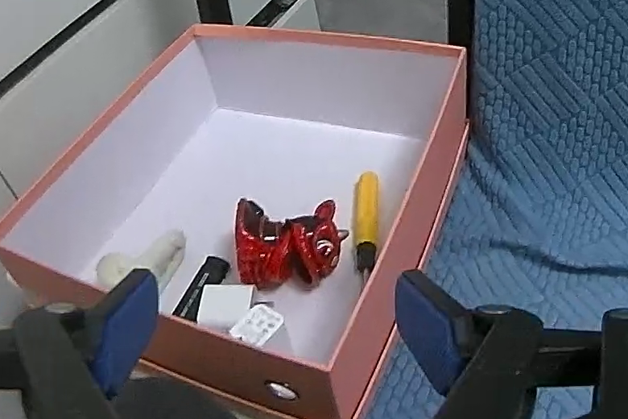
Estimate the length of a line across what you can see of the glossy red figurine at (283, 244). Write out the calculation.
Real span ~ 8.6 cm
Opposite edges: (234, 244), (342, 246)
Span in the image = sqrt((342 - 234)**2 + (246 - 244)**2) = 108 px
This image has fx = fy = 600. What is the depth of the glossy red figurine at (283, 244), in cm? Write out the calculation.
Depth = focal length * real span / span in the image = 600 * 8.6 / 108 = 47.8 cm
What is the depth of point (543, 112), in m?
0.532
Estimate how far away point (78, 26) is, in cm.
73.3
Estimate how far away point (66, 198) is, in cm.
50.8
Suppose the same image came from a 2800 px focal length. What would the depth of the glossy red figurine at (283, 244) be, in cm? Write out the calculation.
Depth = focal length * real span / span in the image = 2800 * 8.6 / 108 = 223.0 cm
